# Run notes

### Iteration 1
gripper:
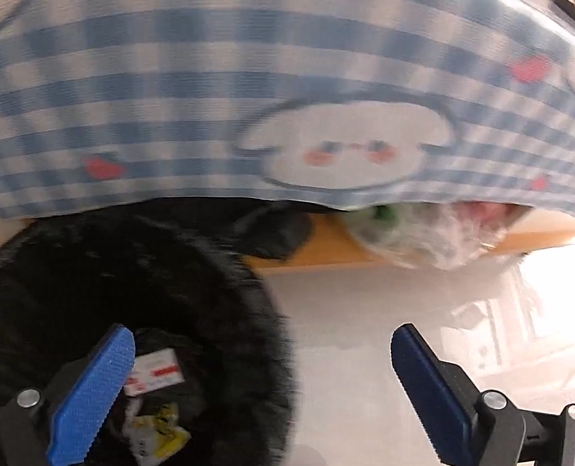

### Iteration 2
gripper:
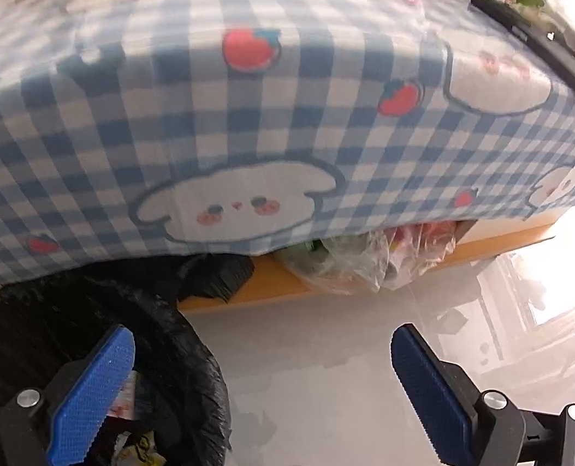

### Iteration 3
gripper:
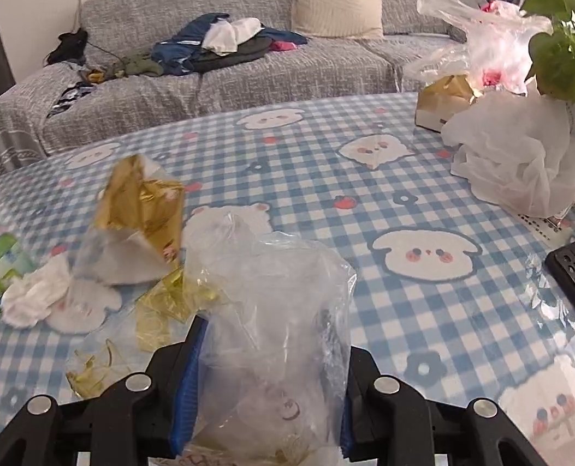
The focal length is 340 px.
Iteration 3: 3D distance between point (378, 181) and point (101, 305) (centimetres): 33
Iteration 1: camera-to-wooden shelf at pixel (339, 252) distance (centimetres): 36
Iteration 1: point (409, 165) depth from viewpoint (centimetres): 20
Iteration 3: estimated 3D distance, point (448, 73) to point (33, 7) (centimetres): 210
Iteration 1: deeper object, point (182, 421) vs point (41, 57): point (182, 421)
